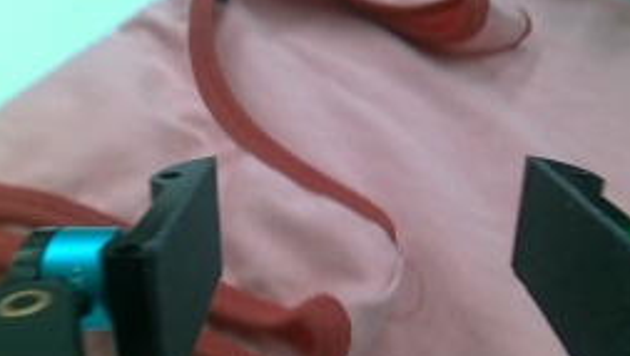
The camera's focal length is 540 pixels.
- Tell me which of point (285, 75) and point (561, 247) is more distant from the lens.
- point (285, 75)
- What's the camera's distance to point (290, 232)? Round it.
- 6 inches
- Which would the camera see as farther away: point (282, 140) or point (245, 46)?
- point (245, 46)
- Camera distance of point (598, 145)? Round it.
- 8 inches
- Straight-line distance, point (524, 16) to point (290, 232)? Round it.
- 7 inches
